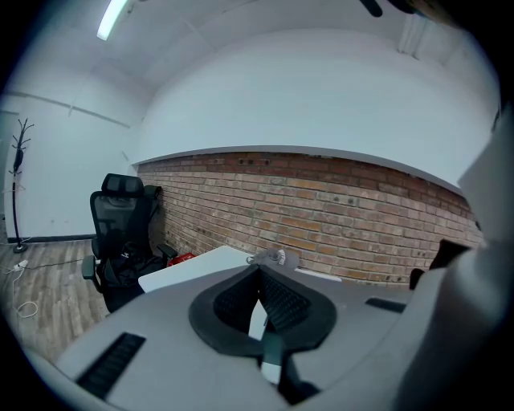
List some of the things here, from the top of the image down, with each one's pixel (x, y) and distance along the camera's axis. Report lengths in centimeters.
1. red bag: [185, 257], 92.6 cm
2. gray object: [271, 257], 62.4 cm

